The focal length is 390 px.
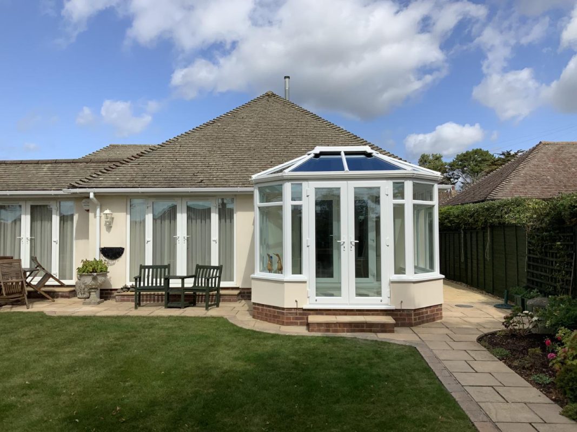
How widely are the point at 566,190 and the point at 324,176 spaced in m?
15.0

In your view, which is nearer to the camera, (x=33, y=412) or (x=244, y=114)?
(x=33, y=412)

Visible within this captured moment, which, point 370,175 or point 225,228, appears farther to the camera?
point 225,228

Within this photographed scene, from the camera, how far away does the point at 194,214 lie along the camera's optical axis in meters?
10.2

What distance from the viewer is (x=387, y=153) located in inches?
464

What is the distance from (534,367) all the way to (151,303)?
7815mm

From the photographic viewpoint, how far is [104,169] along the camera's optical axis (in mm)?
10969

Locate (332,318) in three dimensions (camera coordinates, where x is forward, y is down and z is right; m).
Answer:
(6.90, 1.80, 0.77)

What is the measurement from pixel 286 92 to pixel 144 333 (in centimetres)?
1130

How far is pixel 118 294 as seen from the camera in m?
9.59

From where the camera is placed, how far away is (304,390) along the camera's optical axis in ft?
14.0

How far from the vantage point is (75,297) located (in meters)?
10.4

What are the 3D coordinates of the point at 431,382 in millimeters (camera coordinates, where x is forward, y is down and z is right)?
(4453, 1886, 1614)

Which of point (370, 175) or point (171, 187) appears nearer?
point (370, 175)

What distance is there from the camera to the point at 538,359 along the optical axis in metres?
5.14

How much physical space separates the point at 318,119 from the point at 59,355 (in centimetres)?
1018

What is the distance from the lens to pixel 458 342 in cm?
610

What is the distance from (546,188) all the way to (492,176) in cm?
448

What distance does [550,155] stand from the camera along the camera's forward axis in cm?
1934

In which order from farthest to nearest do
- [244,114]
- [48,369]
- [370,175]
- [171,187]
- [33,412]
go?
[244,114] > [171,187] > [370,175] > [48,369] > [33,412]

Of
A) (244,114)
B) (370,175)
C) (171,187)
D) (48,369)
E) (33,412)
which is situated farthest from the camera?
(244,114)

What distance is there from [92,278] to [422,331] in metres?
7.59

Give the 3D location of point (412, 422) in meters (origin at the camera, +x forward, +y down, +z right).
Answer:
(3.52, 1.85, 1.11)
